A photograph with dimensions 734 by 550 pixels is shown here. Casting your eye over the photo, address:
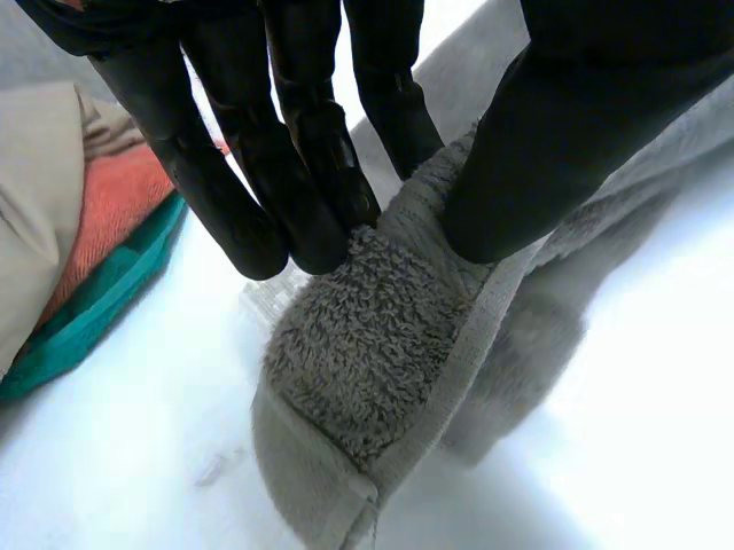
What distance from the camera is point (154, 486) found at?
21.4 cm

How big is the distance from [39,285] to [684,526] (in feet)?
1.037

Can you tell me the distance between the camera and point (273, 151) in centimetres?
11.2

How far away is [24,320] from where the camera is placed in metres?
0.249

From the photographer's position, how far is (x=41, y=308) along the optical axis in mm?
263

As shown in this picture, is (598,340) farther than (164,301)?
No

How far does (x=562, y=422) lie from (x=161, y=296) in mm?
243

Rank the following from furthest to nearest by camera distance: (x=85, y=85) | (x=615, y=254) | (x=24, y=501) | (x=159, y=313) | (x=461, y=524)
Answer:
(x=85, y=85) → (x=159, y=313) → (x=24, y=501) → (x=615, y=254) → (x=461, y=524)

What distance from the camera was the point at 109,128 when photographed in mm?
362

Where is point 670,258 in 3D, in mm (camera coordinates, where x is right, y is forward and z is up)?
(122, 181, 8)

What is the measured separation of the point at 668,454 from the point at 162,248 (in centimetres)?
29.9

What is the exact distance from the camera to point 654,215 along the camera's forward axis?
18.9cm

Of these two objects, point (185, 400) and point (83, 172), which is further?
point (83, 172)

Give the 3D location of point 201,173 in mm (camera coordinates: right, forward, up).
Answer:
(-40, 107, 25)

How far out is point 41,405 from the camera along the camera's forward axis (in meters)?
0.263

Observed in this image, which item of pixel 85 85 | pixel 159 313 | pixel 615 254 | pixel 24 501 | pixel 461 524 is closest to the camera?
pixel 461 524

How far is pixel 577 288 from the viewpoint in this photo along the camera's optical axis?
0.592ft

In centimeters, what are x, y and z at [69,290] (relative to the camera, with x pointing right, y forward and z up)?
(-19.2, 28.6, -0.8)

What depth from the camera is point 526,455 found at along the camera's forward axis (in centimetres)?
15.3

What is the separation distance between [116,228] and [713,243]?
1.100ft

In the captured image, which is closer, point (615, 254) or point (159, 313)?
point (615, 254)

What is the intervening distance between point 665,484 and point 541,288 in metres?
0.078

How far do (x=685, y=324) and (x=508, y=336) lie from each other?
0.213 feet
